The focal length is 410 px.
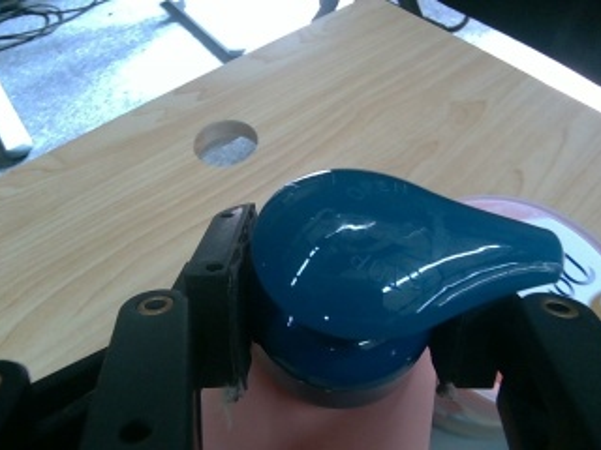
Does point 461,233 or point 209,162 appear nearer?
point 461,233

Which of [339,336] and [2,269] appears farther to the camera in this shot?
[2,269]

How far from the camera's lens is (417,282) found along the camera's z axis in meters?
0.073

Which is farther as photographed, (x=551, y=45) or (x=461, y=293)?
(x=551, y=45)

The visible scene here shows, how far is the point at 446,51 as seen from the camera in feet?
1.239

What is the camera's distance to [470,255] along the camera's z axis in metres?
0.075

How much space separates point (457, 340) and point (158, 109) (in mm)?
322

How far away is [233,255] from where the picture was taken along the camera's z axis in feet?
0.275

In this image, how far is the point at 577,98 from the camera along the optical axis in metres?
0.337

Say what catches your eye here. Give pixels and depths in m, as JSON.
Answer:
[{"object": "pink bottle", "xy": [320, 422], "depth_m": 0.093}]

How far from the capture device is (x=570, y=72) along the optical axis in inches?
42.66

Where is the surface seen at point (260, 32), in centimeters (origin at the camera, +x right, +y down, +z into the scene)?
(-14.4, -68.5, 144.5)

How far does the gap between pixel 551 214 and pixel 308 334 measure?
156 mm

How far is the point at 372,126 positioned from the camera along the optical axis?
1.061ft

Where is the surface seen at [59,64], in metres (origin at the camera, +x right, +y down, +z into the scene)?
(-0.826, -0.550, 1.374)

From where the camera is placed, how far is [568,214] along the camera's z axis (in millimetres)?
273

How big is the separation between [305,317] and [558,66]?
1314mm

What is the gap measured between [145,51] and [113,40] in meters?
0.151
